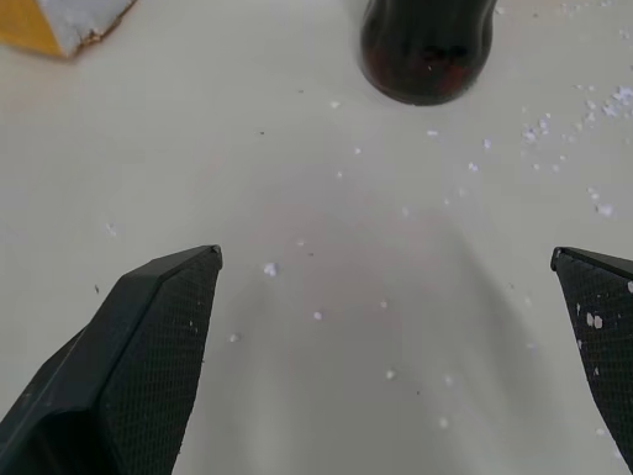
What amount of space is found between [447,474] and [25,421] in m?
0.113

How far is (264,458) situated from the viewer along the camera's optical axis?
5.40 inches

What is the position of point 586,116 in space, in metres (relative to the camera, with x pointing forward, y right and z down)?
(0.198, 0.115, -0.051)

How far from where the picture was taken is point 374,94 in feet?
0.671

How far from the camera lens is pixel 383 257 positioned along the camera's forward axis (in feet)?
0.547

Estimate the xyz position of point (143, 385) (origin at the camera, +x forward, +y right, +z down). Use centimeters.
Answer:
(6.9, -2.4, 2.0)

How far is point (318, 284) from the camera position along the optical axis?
0.162 metres

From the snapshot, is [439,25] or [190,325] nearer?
[190,325]

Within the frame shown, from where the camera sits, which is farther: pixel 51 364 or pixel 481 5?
pixel 481 5

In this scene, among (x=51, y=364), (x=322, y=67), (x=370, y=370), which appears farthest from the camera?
(x=322, y=67)

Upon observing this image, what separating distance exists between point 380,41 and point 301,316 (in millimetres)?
115

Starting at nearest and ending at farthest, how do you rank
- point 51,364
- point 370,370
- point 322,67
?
1. point 51,364
2. point 370,370
3. point 322,67

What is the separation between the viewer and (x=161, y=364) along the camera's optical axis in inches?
2.92

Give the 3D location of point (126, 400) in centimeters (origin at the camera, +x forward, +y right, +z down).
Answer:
(6.4, -2.4, 2.1)

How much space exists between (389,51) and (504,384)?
131 mm

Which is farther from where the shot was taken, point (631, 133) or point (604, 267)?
point (631, 133)

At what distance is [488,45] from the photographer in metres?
0.195

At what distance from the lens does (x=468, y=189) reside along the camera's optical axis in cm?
18.0

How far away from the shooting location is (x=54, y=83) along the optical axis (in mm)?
211

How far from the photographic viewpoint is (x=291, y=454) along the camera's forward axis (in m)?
0.138

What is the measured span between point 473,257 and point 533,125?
7.1 centimetres

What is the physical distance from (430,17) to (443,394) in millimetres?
131

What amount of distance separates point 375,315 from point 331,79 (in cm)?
10.7
